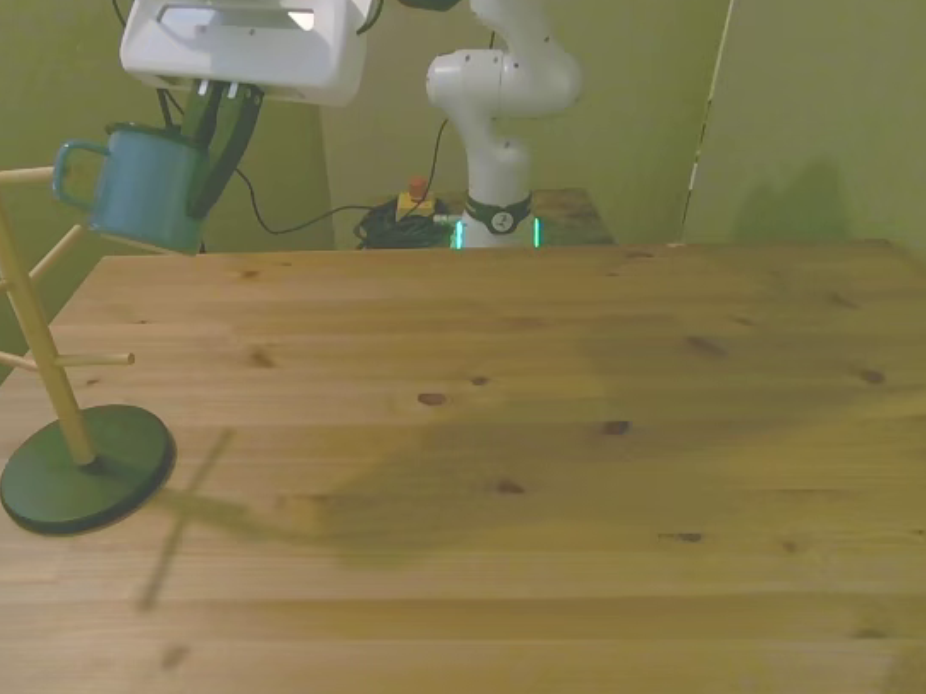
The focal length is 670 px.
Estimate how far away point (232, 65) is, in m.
0.474
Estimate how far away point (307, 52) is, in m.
0.453
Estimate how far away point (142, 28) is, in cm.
51.1
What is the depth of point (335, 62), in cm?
44.4
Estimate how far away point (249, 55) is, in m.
0.470
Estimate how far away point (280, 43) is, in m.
0.462
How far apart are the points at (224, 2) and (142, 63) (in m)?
0.080
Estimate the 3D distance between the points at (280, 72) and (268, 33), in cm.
3.3
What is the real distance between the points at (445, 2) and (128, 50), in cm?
25.6
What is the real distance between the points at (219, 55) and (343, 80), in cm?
10.0
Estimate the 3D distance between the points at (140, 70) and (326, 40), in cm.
17.4
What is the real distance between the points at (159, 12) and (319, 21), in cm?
14.5
